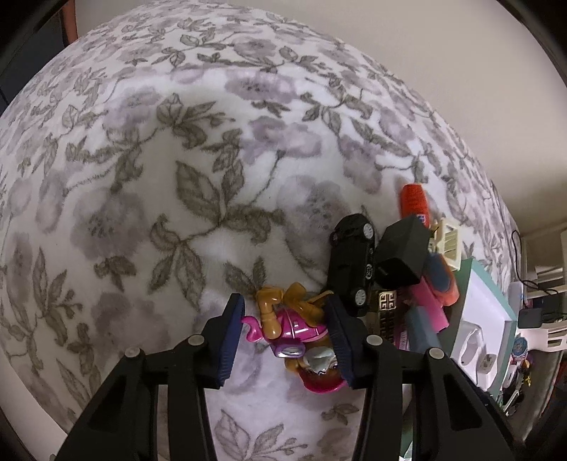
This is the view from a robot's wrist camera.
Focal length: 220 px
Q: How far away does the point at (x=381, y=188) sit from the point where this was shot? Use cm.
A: roughly 18.0 centimetres
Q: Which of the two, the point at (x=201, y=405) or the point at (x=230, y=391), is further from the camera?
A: the point at (x=230, y=391)
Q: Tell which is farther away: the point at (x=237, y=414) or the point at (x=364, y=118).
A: the point at (x=364, y=118)
